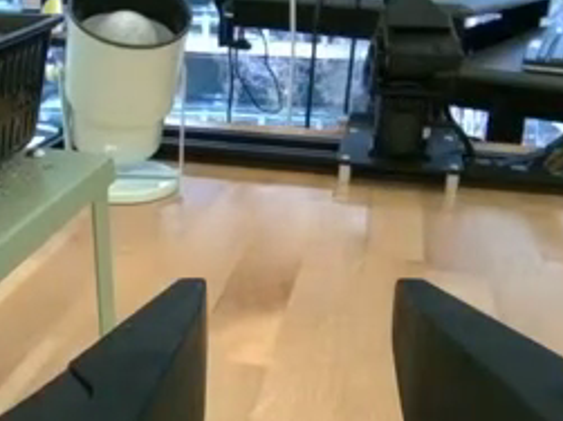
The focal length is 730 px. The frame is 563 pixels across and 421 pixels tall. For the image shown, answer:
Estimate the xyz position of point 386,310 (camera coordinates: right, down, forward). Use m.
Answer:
(0.071, 0.068, 0.506)

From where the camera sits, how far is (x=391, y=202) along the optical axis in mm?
701

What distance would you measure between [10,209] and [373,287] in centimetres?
33.6

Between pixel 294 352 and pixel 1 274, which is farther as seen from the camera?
pixel 294 352

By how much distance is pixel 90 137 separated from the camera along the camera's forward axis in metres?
0.67

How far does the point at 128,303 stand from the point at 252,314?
0.277ft

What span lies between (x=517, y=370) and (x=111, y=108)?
60.0cm

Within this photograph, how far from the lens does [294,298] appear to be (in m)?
0.51

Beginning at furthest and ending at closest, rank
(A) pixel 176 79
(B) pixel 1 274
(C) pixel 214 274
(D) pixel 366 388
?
1. (A) pixel 176 79
2. (C) pixel 214 274
3. (D) pixel 366 388
4. (B) pixel 1 274

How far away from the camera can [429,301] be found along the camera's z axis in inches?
3.85

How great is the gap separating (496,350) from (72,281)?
0.47 metres

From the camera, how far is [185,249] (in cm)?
57.7

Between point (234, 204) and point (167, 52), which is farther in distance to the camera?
point (234, 204)

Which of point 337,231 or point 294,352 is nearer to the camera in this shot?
point 294,352

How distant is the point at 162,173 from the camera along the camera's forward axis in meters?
0.71

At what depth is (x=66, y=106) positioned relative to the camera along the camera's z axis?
2.185ft

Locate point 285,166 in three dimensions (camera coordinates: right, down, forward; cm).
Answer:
(0.3, -4.8, 78.6)

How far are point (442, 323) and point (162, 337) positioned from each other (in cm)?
3.4

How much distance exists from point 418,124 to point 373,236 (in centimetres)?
17.7

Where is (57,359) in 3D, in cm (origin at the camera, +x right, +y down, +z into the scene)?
(-13.4, 8.9, 42.7)

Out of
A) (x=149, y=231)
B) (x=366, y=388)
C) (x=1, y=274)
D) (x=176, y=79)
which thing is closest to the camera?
(x=1, y=274)

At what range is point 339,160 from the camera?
762mm

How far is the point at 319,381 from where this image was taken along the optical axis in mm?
423
